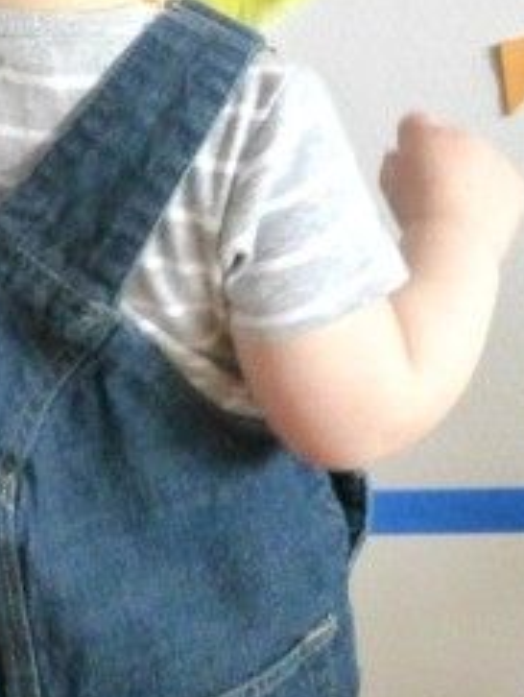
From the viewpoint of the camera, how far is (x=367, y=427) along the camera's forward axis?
79 centimetres

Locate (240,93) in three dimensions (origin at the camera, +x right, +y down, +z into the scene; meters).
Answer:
(-0.01, -0.09, 0.75)

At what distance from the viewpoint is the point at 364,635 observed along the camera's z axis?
122 cm

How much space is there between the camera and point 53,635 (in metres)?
0.80

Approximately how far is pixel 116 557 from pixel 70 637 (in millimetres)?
36

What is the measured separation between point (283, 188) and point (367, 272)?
0.05 meters

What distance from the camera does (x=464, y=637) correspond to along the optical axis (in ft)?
4.03

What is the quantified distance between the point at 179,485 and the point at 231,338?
61 mm

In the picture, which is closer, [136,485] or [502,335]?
[136,485]

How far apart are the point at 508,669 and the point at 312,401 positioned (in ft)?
1.69

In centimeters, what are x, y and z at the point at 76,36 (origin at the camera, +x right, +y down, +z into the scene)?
(-7, -11, 74)

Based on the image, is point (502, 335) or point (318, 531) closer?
point (318, 531)

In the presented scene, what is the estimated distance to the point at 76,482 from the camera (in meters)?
0.79

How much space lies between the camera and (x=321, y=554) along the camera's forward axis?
0.87 m

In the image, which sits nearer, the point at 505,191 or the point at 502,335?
the point at 505,191

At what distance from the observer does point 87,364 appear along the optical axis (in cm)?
77

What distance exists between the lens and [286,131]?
29.5 inches

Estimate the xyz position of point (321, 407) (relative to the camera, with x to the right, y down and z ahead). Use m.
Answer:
(0.02, 0.02, 0.78)

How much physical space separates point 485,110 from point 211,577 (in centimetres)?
36

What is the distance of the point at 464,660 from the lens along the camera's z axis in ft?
4.06

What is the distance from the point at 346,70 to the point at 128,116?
35 centimetres
